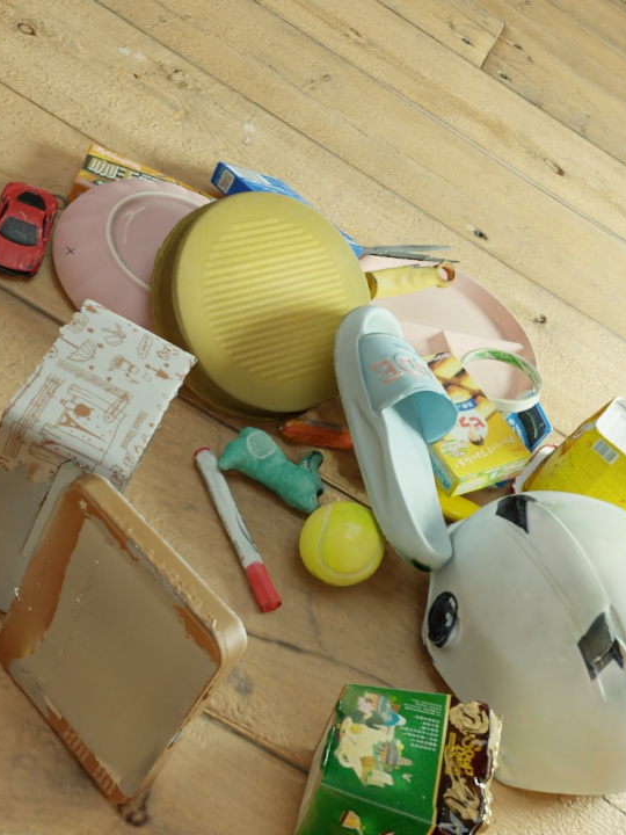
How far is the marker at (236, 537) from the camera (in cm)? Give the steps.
Edge pixels: (199, 448), (273, 611)
Actual size across the line of sight ≈ 13.6 cm
Apparent size = √((273 - 199)² + (611 - 448)²) = 179 px
Focal length ≈ 1060 px
Depth = focal length × actual size / apparent size = 1060 × 13.6 / 179 = 80.5 cm
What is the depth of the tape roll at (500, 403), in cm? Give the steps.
Edge pixels: (478, 348), (528, 409)
Actual size across the line of sight ≈ 7.8 cm
Apparent size = √((528 - 478)² + (409 - 348)²) = 79 px
Depth = focal length × actual size / apparent size = 1060 × 7.8 / 79 = 104.7 cm
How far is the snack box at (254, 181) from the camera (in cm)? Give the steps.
Edge pixels: (211, 176), (362, 247)
Actual size across the line of sight ≈ 16.6 cm
Apparent size = √((362 - 211)² + (247 - 176)²) = 167 px
Depth = focal length × actual size / apparent size = 1060 × 16.6 / 167 = 105.4 cm
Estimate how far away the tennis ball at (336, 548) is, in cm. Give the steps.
Edge pixels: (341, 500), (341, 587)
Actual size across the line of sight ≈ 6.7 cm
Apparent size = 587 - 500 = 87 px
Depth = focal length × actual size / apparent size = 1060 × 6.7 / 87 = 81.6 cm
